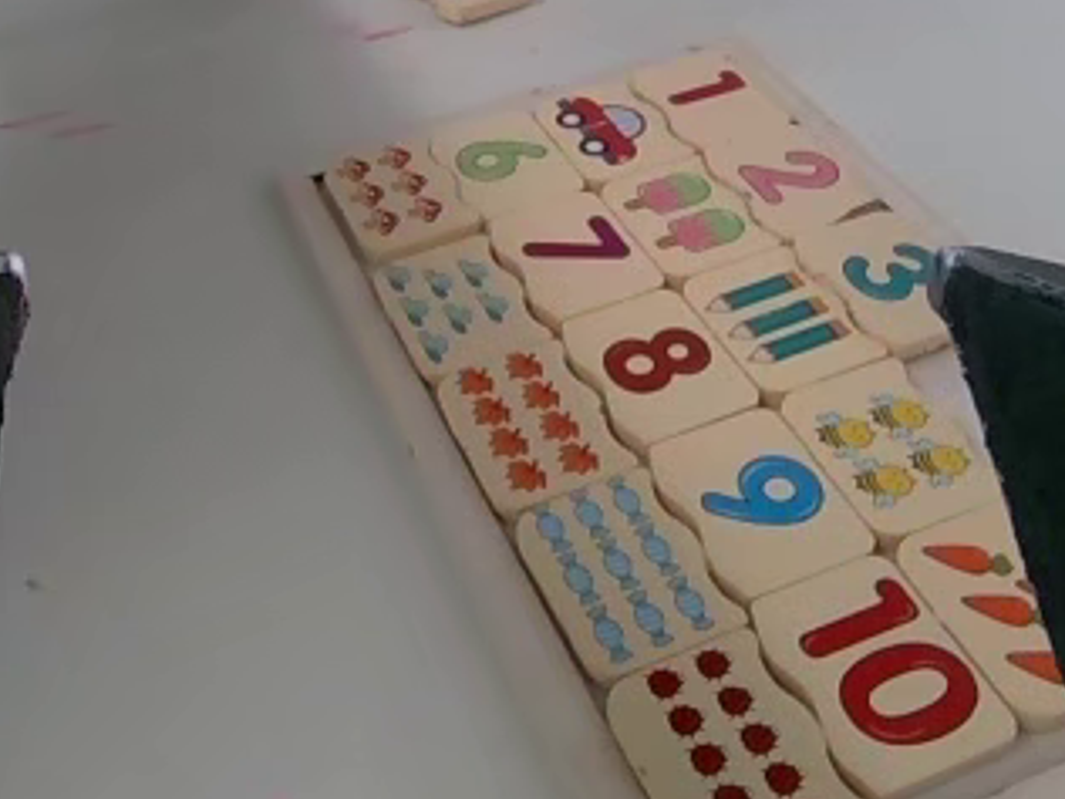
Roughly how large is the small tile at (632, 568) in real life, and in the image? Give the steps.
True size ~ 2.8 cm
Edge pixels: (551, 613), (690, 537)
Size in pixels = sqrt((690 - 551)**2 + (613 - 537)**2) = 158 px
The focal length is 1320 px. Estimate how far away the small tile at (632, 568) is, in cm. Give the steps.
Depth = focal length * true size / size in pixels = 1320 * 2.8 / 158 = 23.4 cm
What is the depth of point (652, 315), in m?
0.269
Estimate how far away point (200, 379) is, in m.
0.277
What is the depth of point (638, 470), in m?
0.241
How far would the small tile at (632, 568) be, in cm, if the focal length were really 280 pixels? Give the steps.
Depth = focal length * true size / size in pixels = 280 * 2.8 / 158 = 5.0 cm
